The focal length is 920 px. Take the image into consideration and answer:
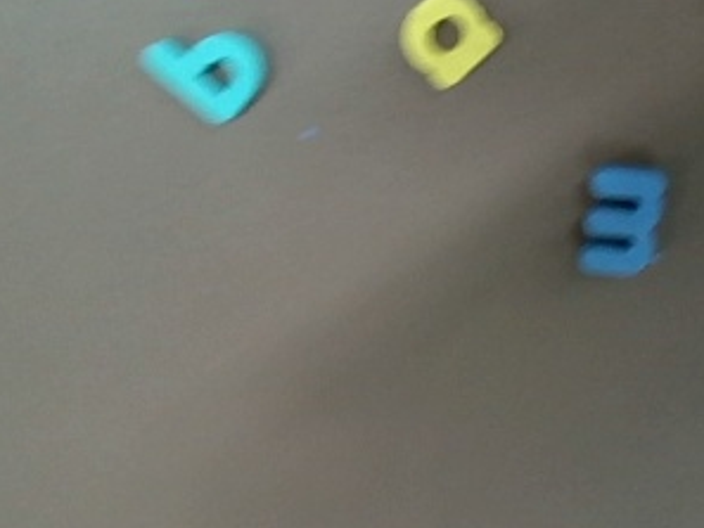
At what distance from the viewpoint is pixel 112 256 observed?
1.068 feet

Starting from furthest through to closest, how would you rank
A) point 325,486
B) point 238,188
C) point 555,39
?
point 325,486, point 238,188, point 555,39

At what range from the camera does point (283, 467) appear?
1.146 feet

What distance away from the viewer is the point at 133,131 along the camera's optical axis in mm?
310

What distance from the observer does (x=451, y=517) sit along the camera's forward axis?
35.2 cm

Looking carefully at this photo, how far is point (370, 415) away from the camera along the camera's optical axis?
0.339 m

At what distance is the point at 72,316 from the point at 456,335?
133 mm

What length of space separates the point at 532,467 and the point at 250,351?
4.50 inches

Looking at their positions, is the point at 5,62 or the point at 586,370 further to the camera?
the point at 586,370

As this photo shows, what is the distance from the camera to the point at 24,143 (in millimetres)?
314

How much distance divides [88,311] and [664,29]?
0.215 m

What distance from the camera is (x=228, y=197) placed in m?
0.315

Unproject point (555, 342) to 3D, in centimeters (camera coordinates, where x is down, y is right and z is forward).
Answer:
(2.8, 7.4, 32.5)

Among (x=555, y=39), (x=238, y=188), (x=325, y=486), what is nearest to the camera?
(x=555, y=39)

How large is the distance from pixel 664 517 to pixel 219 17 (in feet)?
0.807

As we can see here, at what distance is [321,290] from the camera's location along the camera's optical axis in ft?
1.064

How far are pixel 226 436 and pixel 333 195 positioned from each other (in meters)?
0.101

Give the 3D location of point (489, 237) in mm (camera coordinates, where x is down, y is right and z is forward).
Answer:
(-9, 48, 313)

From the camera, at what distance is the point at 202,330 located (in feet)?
1.090

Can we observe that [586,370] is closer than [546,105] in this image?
No

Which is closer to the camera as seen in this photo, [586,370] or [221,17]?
[221,17]

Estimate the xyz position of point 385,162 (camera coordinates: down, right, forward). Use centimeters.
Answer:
(-3.3, 1.2, 30.7)

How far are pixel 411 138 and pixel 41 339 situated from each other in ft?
0.483
